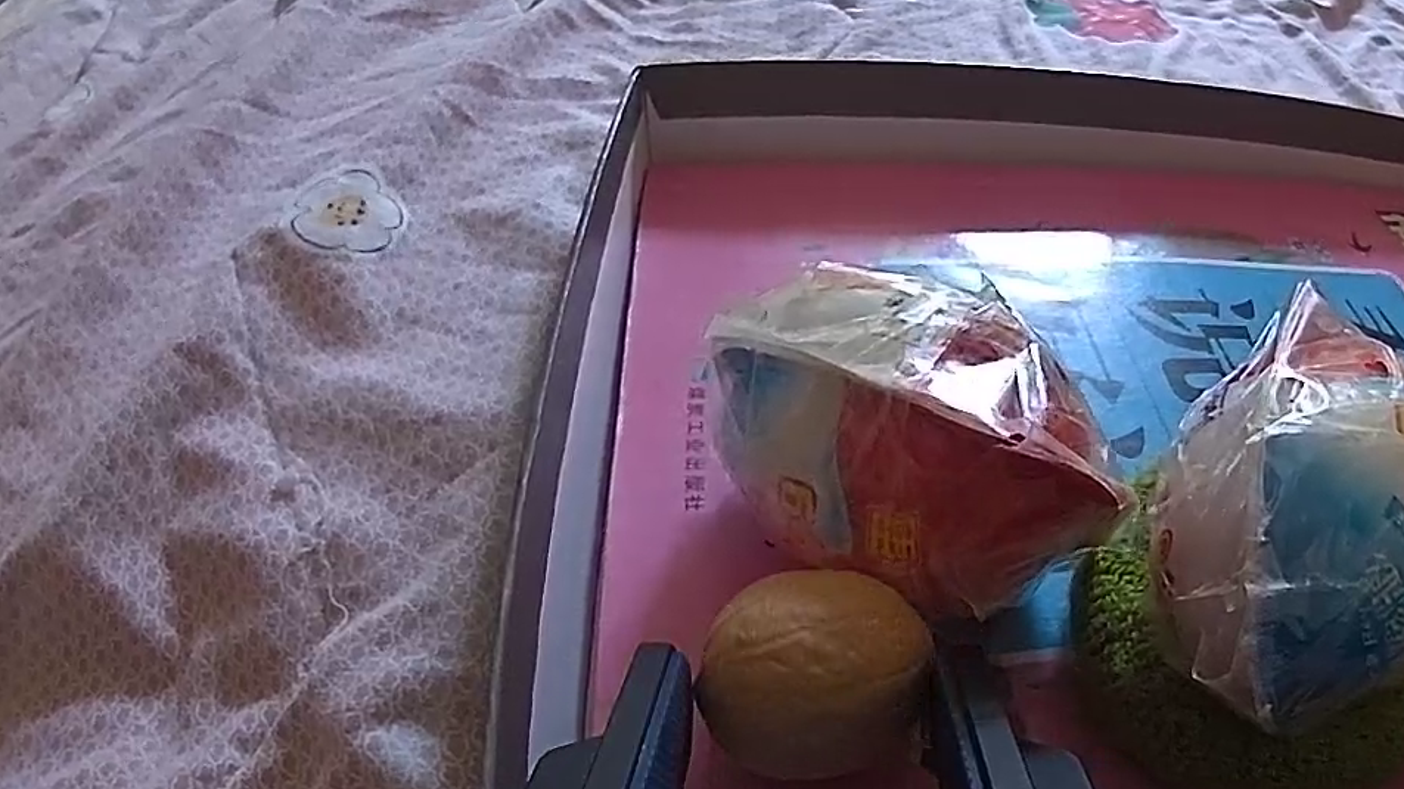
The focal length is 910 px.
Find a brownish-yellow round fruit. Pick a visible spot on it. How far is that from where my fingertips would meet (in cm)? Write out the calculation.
Where the fingertips would meet: at (817, 673), depth ~ 13.1 cm
Brownish-yellow round fruit: at (814, 671), depth ~ 11.7 cm
Ahead = object depth - fingertip depth = 11.7 - 13.1 = -1.4 cm
Right of the fingertips ~ 0.0 cm
Down from the fingertips ~ -0.4 cm
Total distance = sqrt(ahead**2 + right**2 + down**2) = sqrt((-1.4)**2 + 0.0**2 + (-0.4)**2) = 1.5 cm
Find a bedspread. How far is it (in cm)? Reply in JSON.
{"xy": [142, 249], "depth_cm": 20.2}
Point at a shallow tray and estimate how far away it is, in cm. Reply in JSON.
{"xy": [598, 308], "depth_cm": 18.7}
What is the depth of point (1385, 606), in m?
0.10
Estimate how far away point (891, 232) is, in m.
0.23
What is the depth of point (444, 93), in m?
0.26
